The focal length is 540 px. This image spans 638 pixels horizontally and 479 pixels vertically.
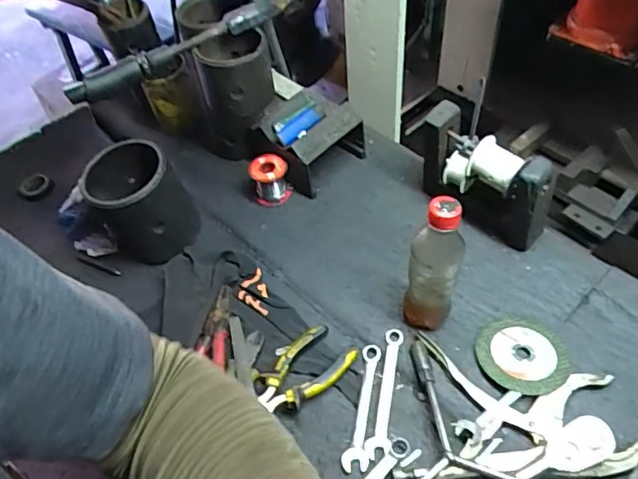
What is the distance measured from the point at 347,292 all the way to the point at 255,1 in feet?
1.238

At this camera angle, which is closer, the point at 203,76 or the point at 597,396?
the point at 597,396

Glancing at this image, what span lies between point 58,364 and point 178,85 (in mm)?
641

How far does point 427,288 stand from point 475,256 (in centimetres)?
14.7

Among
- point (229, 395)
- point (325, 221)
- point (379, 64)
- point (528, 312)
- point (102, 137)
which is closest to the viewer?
point (229, 395)

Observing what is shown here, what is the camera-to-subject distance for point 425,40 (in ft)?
7.401

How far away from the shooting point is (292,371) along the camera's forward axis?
2.034 ft

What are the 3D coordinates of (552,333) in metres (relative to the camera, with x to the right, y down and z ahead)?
(0.268, 0.109, 0.617)

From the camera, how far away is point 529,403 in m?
0.567

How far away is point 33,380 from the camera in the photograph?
24.9 cm

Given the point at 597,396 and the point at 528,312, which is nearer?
the point at 597,396

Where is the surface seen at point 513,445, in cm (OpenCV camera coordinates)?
(19.8, 21.0, 54.7)

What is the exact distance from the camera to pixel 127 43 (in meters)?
0.836

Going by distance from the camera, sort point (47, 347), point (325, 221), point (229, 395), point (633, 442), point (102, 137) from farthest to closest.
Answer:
point (102, 137) → point (325, 221) → point (633, 442) → point (229, 395) → point (47, 347)

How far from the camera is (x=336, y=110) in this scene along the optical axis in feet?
2.547

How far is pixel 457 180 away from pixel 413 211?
0.300ft

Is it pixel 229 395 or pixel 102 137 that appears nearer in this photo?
pixel 229 395

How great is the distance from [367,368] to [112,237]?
1.331 ft

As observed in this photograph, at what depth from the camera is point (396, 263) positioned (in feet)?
2.282

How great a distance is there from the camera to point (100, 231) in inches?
30.89

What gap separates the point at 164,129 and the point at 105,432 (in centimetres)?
70.3

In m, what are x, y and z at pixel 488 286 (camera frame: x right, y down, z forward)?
(0.212, 0.059, 0.671)

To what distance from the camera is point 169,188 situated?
27.40 inches
